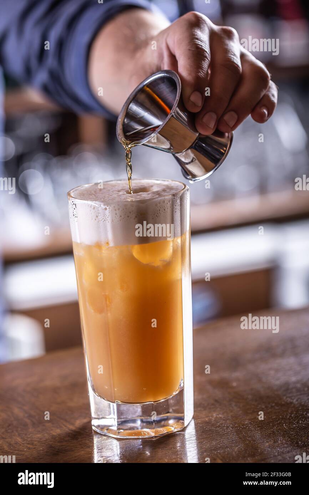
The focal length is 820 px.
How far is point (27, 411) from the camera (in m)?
0.507
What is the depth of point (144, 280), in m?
0.462
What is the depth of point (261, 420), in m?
0.476
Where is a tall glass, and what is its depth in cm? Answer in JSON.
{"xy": [135, 304], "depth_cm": 46.4}
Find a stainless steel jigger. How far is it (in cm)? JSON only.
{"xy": [170, 126], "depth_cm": 44.4}
